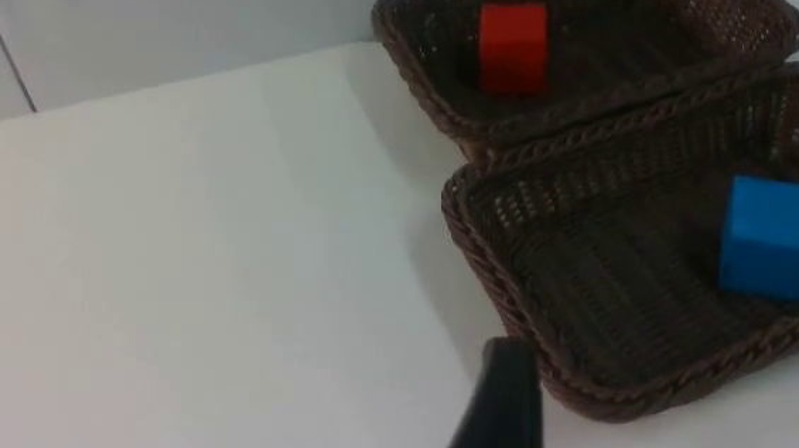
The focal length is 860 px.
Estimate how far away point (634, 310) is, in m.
0.522
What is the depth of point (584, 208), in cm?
58.0
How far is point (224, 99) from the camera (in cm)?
70.3
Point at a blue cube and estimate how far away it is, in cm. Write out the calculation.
Location: (771, 255)
Opposite edges: (765, 296), (781, 183)
Apparent size = √((781 - 765)² + (296 - 183)²) = 114 px
Real size ≈ 6.9 cm
Distance = focal length · real size / apparent size = 860 · 6.9 / 114 = 52.1 cm
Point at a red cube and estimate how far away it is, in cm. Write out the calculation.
Location: (514, 28)
Opposite edges: (512, 4), (512, 93)
Apparent size = 93 - 4 = 89 px
Real size ≈ 6.7 cm
Distance = focal length · real size / apparent size = 860 · 6.7 / 89 = 64.7 cm
